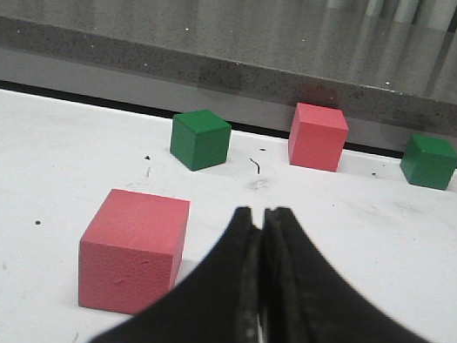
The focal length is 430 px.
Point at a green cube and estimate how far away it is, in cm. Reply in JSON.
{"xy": [199, 139], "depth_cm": 45.6}
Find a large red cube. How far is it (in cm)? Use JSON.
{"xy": [134, 250], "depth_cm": 26.8}
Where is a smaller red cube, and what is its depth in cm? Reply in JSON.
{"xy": [319, 136], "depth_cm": 50.7}
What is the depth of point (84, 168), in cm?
43.8
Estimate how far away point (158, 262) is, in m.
0.272
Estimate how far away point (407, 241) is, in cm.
43.2
